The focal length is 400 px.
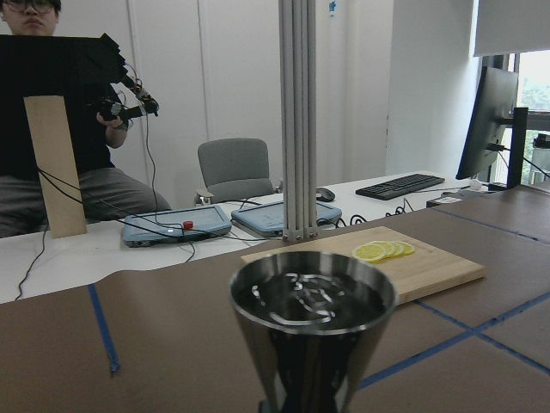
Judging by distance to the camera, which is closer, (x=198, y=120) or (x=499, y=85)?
(x=499, y=85)

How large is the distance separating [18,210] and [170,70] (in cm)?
146.8

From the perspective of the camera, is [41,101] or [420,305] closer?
[420,305]

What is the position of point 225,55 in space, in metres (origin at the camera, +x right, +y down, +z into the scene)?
(-0.328, -1.006, 2.626)

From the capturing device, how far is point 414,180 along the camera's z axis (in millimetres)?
1684

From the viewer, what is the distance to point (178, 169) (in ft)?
8.68

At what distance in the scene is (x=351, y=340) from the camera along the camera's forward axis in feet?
0.37

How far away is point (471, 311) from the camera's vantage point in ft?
1.79

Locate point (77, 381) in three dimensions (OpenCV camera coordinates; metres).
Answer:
(-0.213, 0.186, 0.428)

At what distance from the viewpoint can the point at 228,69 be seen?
2.65 metres

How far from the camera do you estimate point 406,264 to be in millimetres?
654

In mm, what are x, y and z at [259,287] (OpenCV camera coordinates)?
(-6, 29, 145)

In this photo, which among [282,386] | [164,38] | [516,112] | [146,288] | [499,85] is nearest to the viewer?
[282,386]

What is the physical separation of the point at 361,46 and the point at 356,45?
2.14 inches

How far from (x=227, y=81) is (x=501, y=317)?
8.024ft

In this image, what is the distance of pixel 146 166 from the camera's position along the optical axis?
8.320ft

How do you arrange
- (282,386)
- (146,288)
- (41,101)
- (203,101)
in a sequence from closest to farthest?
(282,386) → (146,288) → (41,101) → (203,101)

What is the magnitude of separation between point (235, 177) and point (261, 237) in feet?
4.26

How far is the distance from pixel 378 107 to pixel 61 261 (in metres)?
2.15

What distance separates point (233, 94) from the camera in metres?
2.72

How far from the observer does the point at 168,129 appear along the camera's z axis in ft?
8.36

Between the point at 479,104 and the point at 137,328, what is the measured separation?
1.03 metres

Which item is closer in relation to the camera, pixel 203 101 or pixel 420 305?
pixel 420 305
